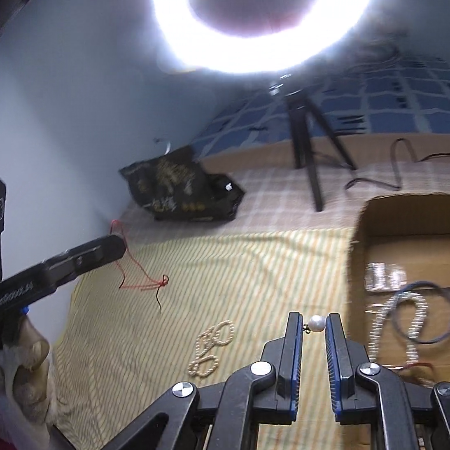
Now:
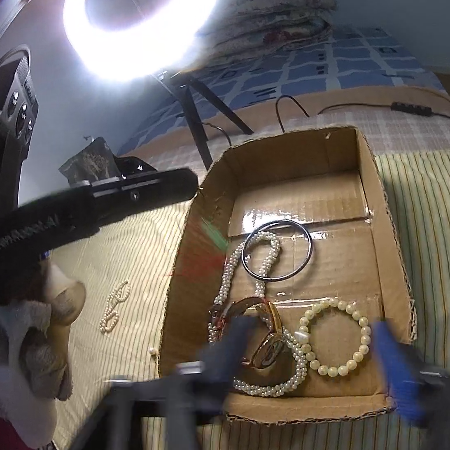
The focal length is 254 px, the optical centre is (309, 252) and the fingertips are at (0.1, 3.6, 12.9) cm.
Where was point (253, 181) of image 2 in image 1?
[382, 233]
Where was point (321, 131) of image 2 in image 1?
out of view
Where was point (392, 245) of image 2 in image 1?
out of view
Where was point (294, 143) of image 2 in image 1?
[436, 204]
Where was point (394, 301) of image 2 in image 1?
out of view
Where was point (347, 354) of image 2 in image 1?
out of view
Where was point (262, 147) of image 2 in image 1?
[405, 203]
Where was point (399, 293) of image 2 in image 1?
out of view
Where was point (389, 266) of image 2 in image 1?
out of view
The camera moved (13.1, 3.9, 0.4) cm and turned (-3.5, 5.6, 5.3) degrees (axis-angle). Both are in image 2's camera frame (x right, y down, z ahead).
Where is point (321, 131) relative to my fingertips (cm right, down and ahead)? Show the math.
Same point in image 1: out of view, so can't triangulate
Estimated depth ≈ 25.2 cm
Right of the camera ≈ 1.3 cm
Down from the camera ≈ -13.2 cm
From the fingertips = (right, down, depth) - fingertips = (1.3, -13.2, 25.2) - (0.1, 3.6, 12.9) = (1.2, -16.8, 12.3) cm
Is that point where the fingertips would close? no
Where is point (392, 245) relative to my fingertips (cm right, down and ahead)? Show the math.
Same point in image 1: out of view, so can't triangulate
Estimated depth ≈ 17.0 cm
Right of the camera ≈ 5.8 cm
Down from the camera ≈ -0.5 cm
From the fingertips = (right, down, depth) - fingertips = (5.8, -0.5, 17.0) - (0.1, 3.6, 12.9) = (5.7, -4.1, 4.1) cm
Is that point where the fingertips would close? no
